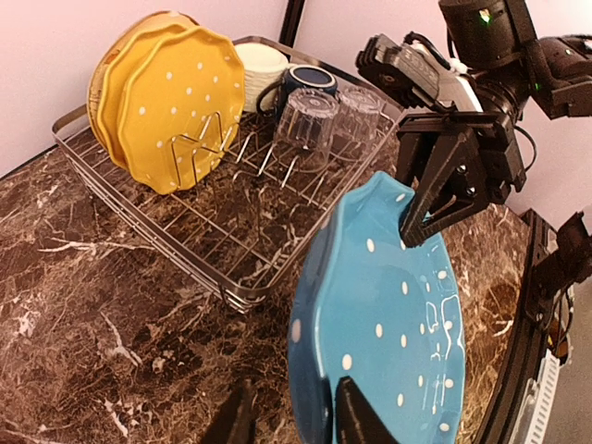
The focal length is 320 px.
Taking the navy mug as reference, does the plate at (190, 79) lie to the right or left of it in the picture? left
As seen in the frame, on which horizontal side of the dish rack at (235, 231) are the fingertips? right
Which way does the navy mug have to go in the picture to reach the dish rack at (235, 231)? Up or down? down
